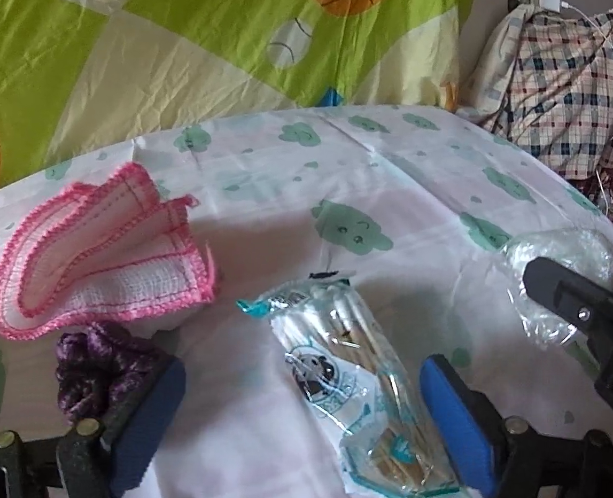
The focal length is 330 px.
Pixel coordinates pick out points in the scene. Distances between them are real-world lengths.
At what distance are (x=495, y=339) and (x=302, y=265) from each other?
0.398 ft

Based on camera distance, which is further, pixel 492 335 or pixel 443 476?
pixel 492 335

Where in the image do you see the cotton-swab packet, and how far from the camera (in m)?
(354,386), 0.108 m

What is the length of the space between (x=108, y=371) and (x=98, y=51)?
13.45 inches

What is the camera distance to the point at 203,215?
0.754 feet

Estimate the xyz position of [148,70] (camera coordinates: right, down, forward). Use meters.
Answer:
(-0.182, -0.212, 0.309)

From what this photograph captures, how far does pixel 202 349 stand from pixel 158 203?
76 millimetres

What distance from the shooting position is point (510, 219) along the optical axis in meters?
0.244

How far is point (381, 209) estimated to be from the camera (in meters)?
0.243

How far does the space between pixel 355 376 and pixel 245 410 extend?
0.173 ft

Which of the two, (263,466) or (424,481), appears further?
(263,466)

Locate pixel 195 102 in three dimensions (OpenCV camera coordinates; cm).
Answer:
(-13.8, -18.6, 36.5)

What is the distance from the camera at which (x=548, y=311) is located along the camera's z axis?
0.347ft

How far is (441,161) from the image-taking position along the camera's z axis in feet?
1.046

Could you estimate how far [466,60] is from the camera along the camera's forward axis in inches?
18.21

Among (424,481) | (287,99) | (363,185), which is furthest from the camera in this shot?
(287,99)

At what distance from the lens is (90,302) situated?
124 mm

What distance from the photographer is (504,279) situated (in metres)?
0.189
